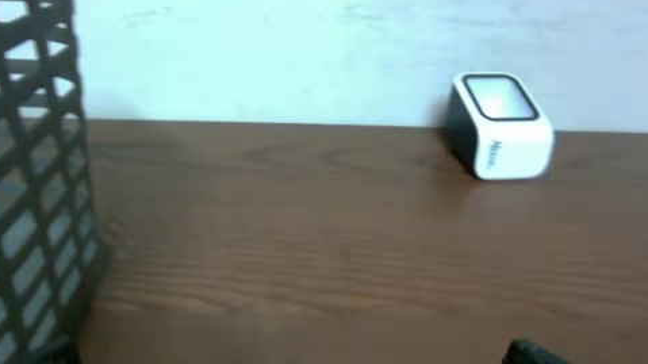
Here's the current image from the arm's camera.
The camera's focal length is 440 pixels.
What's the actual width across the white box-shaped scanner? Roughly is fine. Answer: 0.12 metres.
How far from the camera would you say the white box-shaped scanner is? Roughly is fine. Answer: 0.47 metres.
